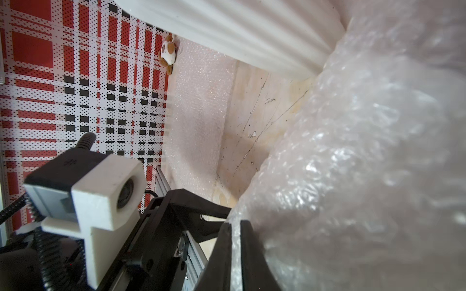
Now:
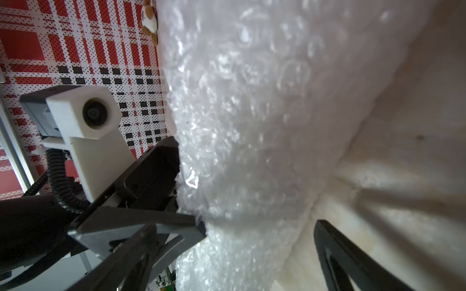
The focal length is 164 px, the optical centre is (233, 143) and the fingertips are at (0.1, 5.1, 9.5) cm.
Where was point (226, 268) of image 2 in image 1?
out of view
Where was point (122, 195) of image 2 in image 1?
[133, 272]
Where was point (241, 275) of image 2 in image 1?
out of view
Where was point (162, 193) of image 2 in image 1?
[169, 254]
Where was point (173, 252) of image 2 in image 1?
out of view
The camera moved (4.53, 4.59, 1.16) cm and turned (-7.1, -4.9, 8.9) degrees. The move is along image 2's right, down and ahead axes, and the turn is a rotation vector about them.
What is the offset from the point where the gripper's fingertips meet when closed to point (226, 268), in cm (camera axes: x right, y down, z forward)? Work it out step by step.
Same point in image 1: out of view, so can't triangulate
Depth ≈ 11.3 cm
Right of the camera ≈ -0.5 cm
Down from the camera ≈ 8.1 cm
From the fingertips = (right, down, depth) - fingertips = (-0.5, 8.1, 11.3) - (0.1, 5.1, 9.5) = (-0.6, 3.0, 1.8) cm
Is that point where the fingertips would close? no
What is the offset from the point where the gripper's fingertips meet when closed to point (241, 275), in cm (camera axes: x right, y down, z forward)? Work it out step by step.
Same point in image 1: out of view, so can't triangulate
Depth ≈ 11.3 cm
Right of the camera ≈ 0.6 cm
Down from the camera ≈ 8.6 cm
From the fingertips = (right, down, depth) - fingertips = (0.6, 8.6, 11.3) - (0.1, 5.1, 9.5) = (0.5, 3.5, 1.8) cm
Is that point where the fingertips would close? no
